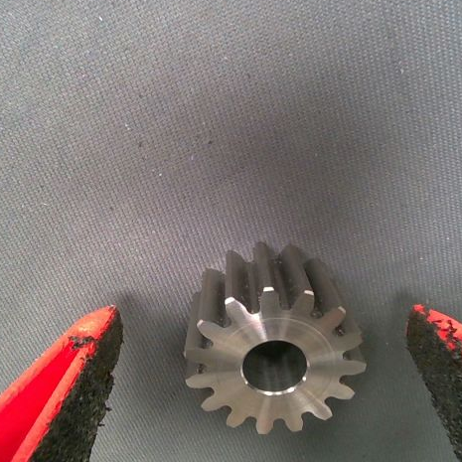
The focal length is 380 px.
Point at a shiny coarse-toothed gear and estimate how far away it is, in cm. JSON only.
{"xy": [264, 367], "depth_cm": 9.3}
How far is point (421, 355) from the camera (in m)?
0.089
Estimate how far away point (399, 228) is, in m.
0.104
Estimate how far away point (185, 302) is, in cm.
10.9
